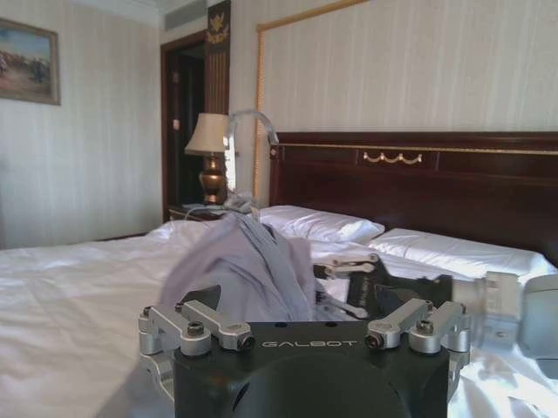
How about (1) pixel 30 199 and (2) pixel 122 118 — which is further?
(2) pixel 122 118

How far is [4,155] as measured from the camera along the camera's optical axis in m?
2.862

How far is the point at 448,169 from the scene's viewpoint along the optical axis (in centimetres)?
176.9

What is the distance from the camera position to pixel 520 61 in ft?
5.109

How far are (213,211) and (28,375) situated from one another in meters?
1.932

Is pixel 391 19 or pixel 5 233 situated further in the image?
pixel 5 233

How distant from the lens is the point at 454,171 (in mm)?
1751

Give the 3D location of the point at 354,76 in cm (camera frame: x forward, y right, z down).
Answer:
(213.3, 45.9, -85.7)

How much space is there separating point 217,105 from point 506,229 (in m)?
2.426

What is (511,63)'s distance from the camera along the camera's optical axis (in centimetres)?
158.3

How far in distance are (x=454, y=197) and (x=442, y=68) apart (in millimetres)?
679

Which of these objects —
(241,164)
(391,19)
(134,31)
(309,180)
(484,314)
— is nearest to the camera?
(484,314)

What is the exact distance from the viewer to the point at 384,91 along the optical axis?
2.010m

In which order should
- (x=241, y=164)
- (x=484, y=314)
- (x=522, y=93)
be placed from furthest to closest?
(x=241, y=164), (x=522, y=93), (x=484, y=314)

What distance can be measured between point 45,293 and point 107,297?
19.2cm

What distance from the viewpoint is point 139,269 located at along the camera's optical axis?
130.0 centimetres

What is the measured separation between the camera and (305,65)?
2379 millimetres

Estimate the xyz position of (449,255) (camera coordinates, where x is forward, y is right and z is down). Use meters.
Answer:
(1.416, 0.699, 0.175)

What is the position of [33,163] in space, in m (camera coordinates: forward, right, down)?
(3.017, -2.193, -0.446)

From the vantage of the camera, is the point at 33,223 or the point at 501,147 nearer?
the point at 501,147

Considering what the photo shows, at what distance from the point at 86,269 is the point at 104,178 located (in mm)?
2524

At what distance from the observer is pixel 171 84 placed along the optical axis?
3694 mm

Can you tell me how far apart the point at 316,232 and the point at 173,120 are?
2.582 meters
